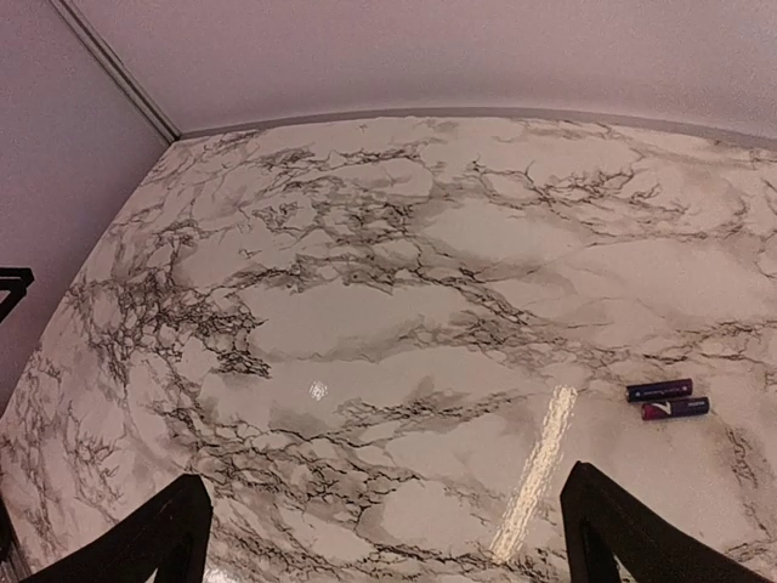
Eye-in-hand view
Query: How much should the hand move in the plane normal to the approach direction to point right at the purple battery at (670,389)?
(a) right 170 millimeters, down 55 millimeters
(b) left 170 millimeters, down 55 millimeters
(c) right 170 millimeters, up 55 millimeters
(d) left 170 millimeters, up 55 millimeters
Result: (a) right 170 millimeters, down 55 millimeters
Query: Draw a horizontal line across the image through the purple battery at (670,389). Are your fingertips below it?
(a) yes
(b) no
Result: (a) yes
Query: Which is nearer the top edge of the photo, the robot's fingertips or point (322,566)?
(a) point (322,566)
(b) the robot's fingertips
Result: (b) the robot's fingertips
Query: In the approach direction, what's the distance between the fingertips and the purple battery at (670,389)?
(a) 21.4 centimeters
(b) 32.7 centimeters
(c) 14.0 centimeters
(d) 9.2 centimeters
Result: (d) 9.2 centimeters
